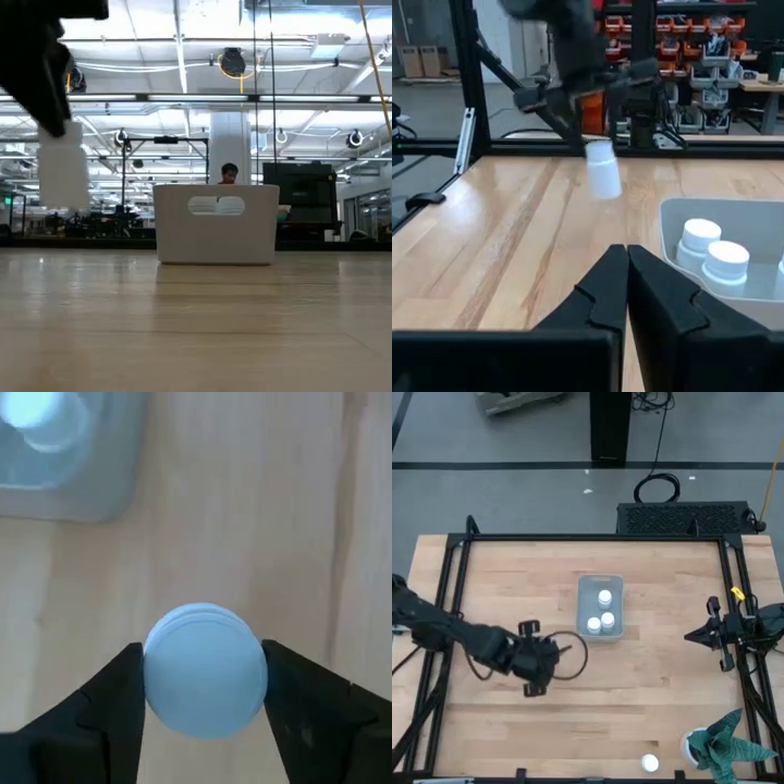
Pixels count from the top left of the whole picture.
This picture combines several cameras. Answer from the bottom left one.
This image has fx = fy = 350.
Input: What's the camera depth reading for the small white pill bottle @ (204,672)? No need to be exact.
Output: 0.10 metres.
